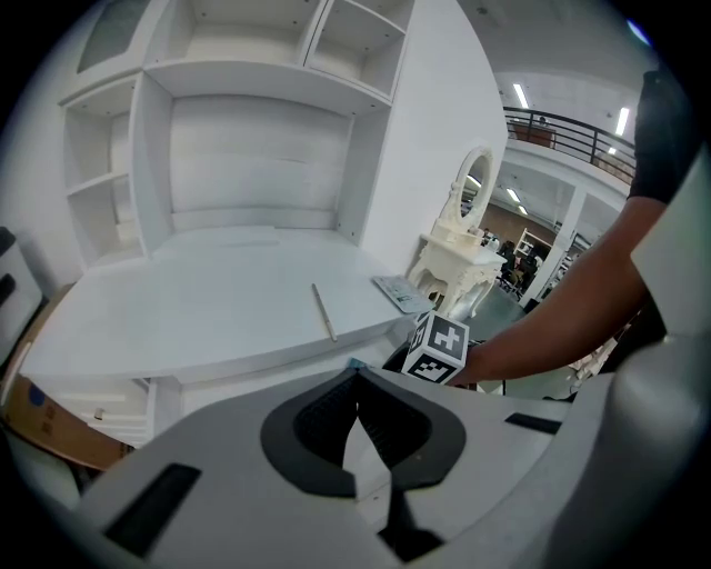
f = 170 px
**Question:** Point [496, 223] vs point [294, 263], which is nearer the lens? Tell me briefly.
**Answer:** Depth-wise, of point [496, 223] and point [294, 263], the nearer is point [294, 263].

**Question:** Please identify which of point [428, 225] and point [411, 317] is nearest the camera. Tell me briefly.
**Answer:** Between point [411, 317] and point [428, 225], the nearer to the camera turns out to be point [411, 317].

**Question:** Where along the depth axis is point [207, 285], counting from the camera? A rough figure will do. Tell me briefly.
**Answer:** From where the picture was taken, point [207, 285] is about 285 mm away.

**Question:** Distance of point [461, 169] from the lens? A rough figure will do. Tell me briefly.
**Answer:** The camera sees point [461, 169] at a depth of 981 mm.

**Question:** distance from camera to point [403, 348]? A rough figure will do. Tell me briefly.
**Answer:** Seen from the camera, point [403, 348] lies at a depth of 329 mm.

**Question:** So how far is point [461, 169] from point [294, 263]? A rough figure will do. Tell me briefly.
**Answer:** The distance separating point [461, 169] and point [294, 263] is roughly 1372 mm.

